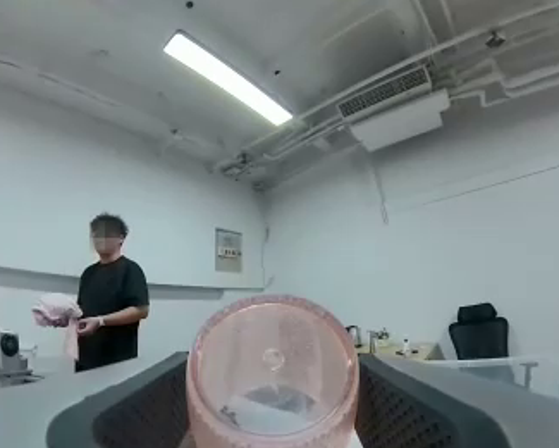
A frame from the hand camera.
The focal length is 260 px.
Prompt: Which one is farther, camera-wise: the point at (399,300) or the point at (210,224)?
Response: point at (210,224)

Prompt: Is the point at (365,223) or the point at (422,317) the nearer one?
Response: point at (422,317)

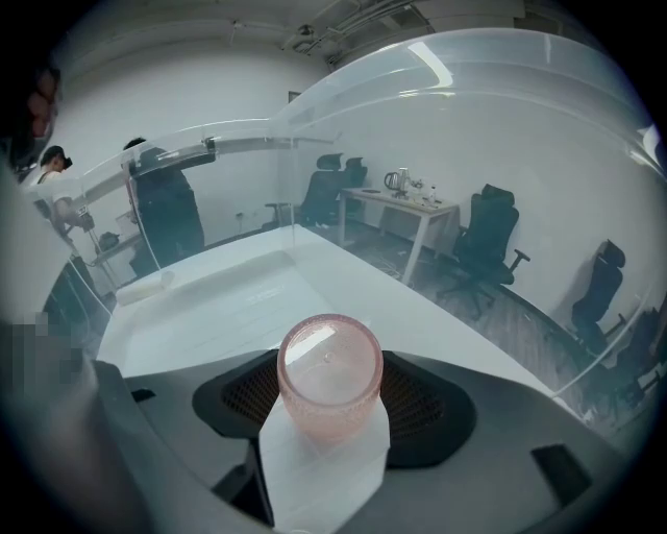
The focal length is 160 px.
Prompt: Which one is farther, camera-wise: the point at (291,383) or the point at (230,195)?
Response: point at (230,195)

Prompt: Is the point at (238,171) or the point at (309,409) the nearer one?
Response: point at (309,409)

